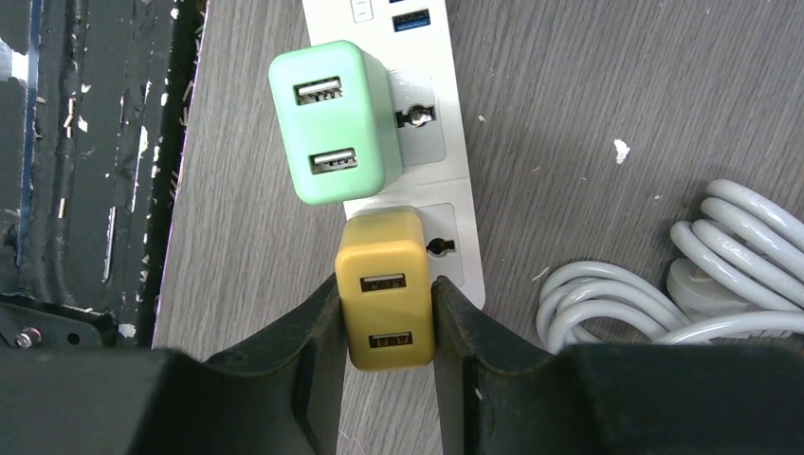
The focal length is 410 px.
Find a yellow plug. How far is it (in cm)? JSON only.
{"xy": [380, 261], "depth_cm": 11.1}
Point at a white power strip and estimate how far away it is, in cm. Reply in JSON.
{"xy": [411, 49], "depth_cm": 14.0}
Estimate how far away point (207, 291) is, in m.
0.201
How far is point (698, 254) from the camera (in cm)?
15.9
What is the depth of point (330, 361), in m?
0.105
